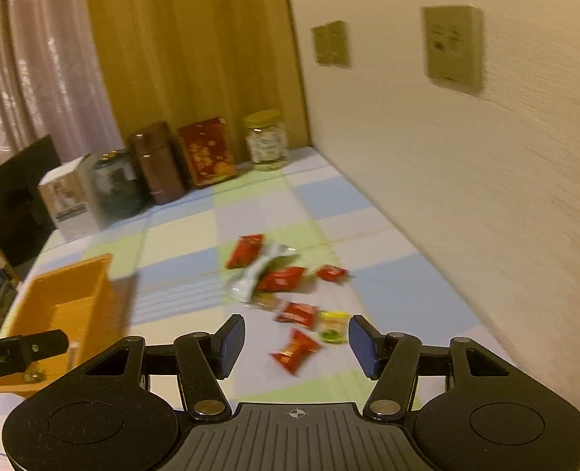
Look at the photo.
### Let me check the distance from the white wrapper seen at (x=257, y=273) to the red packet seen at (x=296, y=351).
13.8cm

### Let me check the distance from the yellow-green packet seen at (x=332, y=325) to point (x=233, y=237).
27.5cm

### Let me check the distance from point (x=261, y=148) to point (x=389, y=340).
68.8cm

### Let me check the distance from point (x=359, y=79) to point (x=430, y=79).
19.5cm

